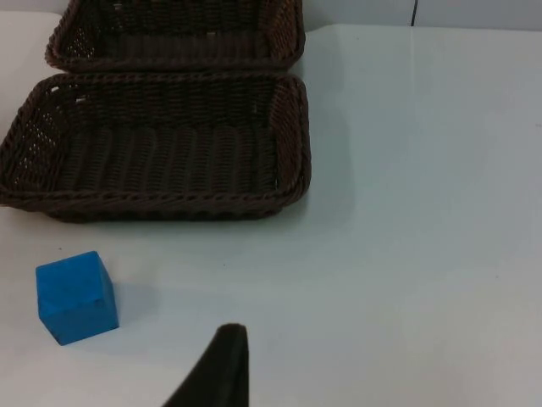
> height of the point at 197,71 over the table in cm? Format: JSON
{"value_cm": 6.3}
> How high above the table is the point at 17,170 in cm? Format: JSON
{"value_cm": 4.9}
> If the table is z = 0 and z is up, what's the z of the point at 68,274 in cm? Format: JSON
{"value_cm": 4.9}
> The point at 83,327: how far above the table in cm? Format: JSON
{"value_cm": 1.5}
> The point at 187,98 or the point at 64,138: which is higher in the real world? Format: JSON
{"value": "point at 187,98"}
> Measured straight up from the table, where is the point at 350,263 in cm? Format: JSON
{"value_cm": 0.0}
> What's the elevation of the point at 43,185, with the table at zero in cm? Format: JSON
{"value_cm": 2.2}
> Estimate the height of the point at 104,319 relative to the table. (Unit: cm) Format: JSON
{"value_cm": 1.7}
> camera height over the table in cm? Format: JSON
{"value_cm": 39.0}
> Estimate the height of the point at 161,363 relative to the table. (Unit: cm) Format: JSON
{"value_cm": 0.0}
